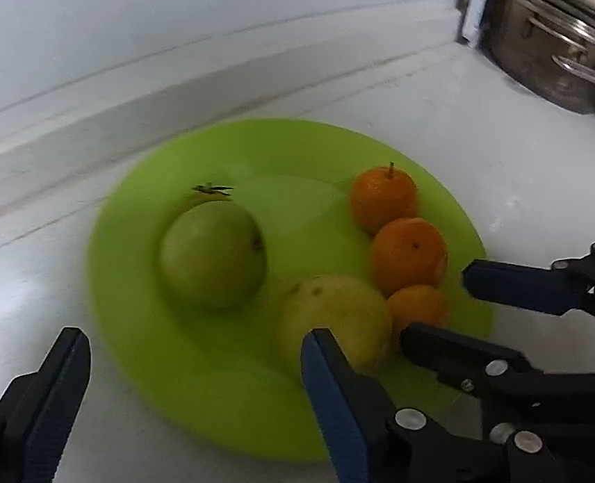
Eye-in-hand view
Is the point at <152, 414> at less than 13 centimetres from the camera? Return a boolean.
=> false
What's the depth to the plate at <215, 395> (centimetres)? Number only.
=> 17.0
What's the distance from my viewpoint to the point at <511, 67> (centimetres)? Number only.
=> 47.8
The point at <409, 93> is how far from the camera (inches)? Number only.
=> 15.7
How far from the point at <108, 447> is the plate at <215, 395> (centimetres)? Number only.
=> 5.4
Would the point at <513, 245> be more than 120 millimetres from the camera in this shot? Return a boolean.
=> true
